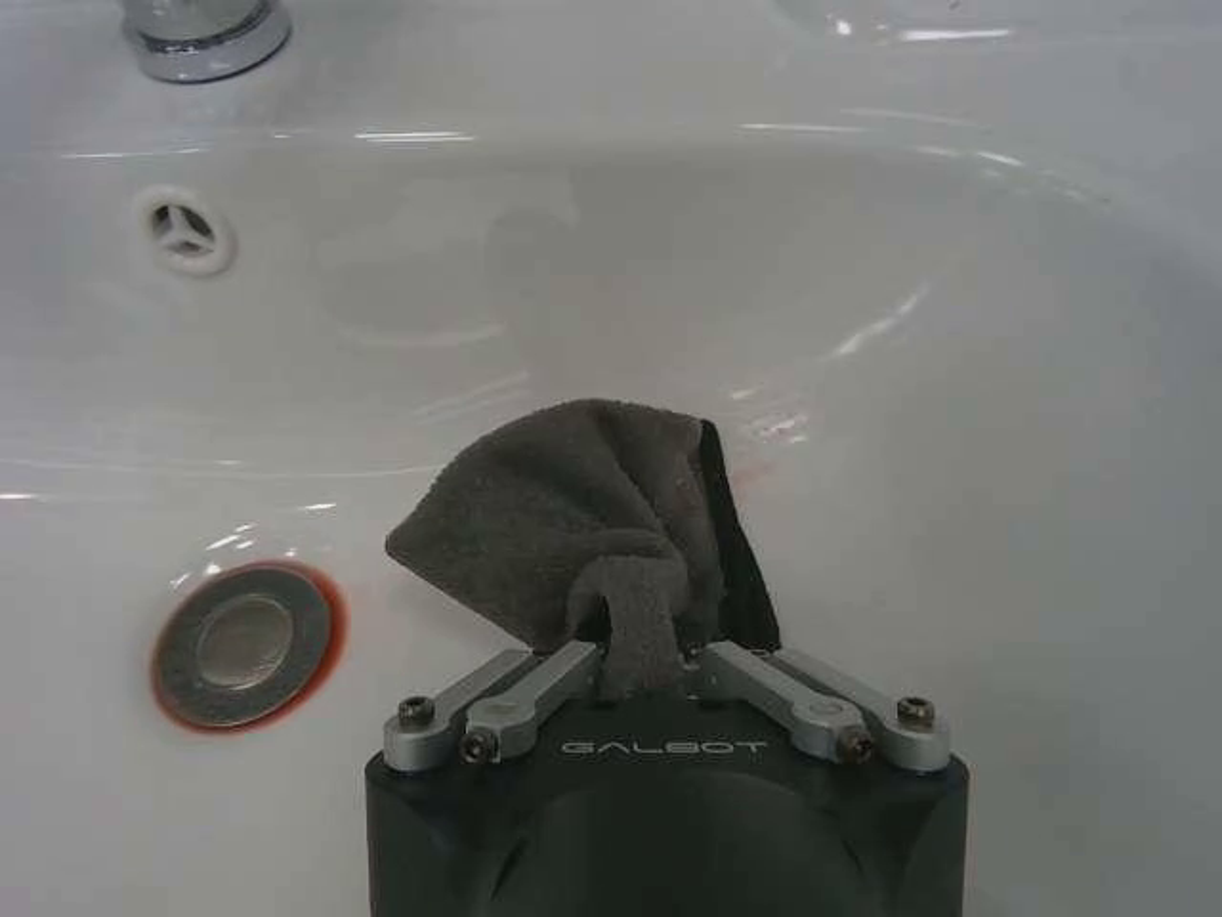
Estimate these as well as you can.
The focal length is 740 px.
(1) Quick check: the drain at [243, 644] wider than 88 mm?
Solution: No.
